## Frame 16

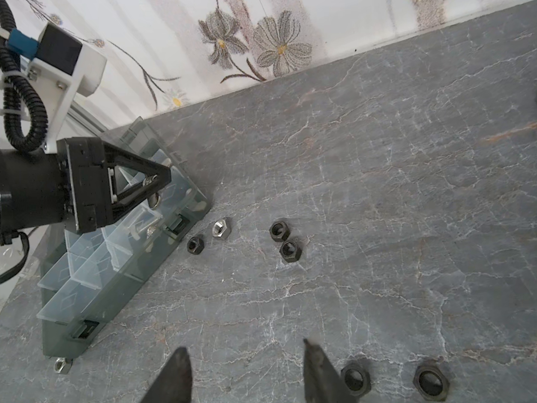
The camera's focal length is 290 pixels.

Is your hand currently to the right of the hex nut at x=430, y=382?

Nope

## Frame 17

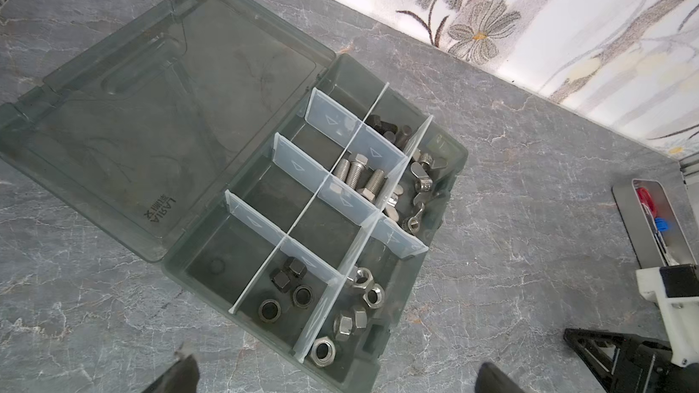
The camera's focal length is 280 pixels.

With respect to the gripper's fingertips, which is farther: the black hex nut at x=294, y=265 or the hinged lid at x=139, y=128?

The hinged lid

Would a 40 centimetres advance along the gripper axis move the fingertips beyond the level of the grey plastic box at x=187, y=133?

Yep

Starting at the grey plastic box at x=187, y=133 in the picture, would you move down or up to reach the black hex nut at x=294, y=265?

Down

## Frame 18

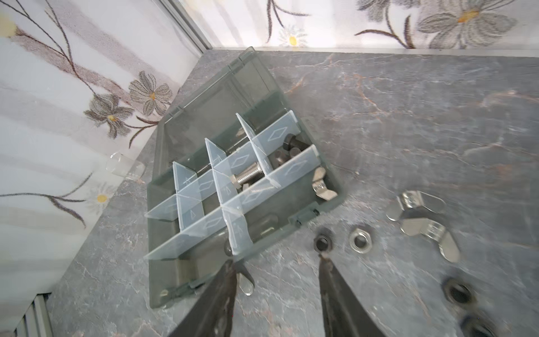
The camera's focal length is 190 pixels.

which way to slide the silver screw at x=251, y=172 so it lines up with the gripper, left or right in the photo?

Right

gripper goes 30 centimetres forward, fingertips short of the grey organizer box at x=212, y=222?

Nope

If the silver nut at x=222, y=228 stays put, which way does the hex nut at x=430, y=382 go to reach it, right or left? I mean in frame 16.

Left

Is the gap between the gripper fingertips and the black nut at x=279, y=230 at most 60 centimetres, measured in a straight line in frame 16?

Yep

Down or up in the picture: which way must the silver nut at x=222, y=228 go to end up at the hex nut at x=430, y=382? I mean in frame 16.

Down

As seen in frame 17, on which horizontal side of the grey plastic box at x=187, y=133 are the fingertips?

Right

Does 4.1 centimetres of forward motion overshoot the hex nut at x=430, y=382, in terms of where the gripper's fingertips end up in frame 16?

Nope

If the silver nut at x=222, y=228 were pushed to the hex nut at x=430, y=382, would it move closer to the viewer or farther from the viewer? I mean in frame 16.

Closer

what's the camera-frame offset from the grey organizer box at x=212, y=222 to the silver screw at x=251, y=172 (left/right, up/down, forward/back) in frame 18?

Right: 5.5 centimetres / up: 6.8 centimetres / forward: 2.0 centimetres

